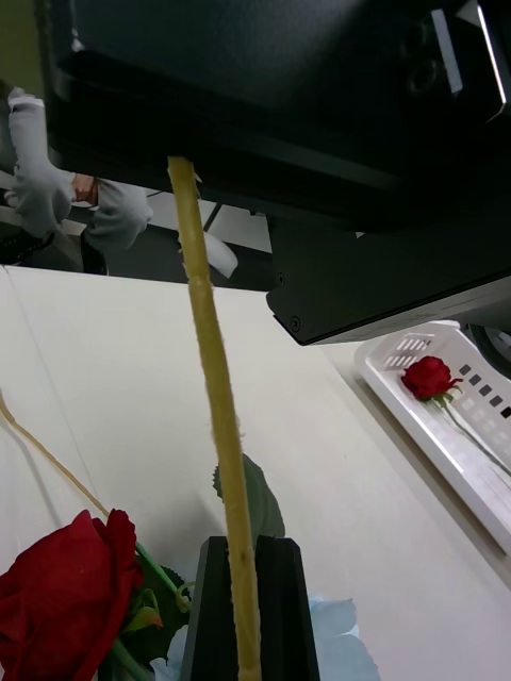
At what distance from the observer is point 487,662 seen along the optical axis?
381 millimetres

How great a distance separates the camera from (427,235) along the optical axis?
75 millimetres

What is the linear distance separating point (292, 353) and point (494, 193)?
550mm

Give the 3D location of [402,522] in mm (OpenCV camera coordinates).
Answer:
(167, 204, 464)

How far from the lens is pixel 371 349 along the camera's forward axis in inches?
24.94

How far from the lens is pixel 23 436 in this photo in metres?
0.303

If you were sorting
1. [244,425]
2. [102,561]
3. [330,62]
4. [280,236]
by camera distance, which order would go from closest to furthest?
[330,62] → [280,236] → [102,561] → [244,425]

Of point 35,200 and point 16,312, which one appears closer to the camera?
point 16,312

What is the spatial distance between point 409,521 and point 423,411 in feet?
0.838

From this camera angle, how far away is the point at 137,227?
4.224ft

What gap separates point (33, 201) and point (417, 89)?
127.1 centimetres

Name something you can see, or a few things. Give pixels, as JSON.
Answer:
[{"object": "yellowish stem", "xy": [207, 341]}]

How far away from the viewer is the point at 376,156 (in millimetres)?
63

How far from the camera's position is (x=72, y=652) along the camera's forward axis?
18.8 centimetres

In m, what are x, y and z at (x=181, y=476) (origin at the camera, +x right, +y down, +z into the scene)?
(-0.060, 0.114, 0.352)

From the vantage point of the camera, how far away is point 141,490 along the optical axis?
1.058 ft

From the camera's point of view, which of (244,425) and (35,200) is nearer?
(244,425)

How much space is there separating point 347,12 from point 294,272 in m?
0.059
